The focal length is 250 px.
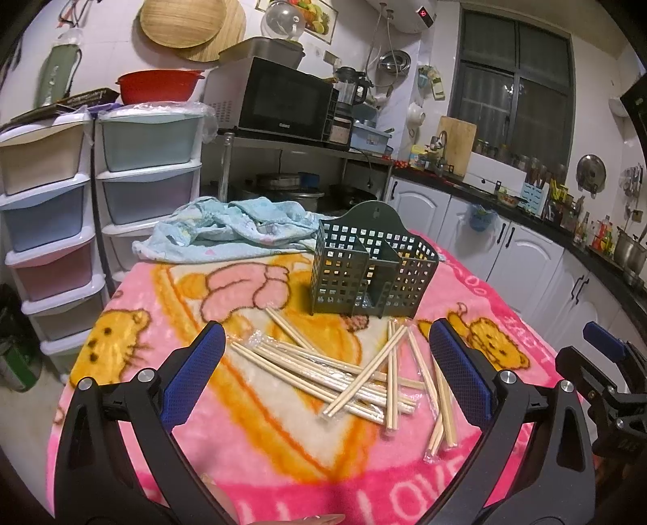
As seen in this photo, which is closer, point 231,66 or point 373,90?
point 231,66

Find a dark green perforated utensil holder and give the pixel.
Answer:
[370, 275]

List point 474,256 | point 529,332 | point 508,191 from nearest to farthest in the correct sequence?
point 529,332 → point 474,256 → point 508,191

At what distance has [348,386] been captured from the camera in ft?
0.768

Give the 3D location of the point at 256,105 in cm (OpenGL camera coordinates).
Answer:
(-21.2, 48.9, -67.4)

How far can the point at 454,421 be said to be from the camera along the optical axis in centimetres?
20.9

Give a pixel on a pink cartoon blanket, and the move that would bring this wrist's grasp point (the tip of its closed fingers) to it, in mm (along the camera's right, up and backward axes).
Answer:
(282, 456), offset (-35, -138, -32)

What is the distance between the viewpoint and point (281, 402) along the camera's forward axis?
0.711 feet

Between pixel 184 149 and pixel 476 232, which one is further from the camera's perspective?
pixel 476 232

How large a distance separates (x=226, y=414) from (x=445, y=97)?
2.340 metres

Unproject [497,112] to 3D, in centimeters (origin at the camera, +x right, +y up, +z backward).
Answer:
(150.6, 125.2, -149.1)

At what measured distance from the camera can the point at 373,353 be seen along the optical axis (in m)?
0.302

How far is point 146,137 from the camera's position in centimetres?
48.4

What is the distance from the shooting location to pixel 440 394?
0.777 ft

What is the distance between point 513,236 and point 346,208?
1037 mm

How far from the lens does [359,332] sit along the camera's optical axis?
0.336 m

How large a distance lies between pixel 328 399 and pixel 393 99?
203.0cm

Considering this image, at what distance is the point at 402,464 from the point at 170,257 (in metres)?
0.456

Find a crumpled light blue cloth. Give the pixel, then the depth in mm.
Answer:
[230, 230], 483 mm

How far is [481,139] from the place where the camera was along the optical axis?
1.620 metres
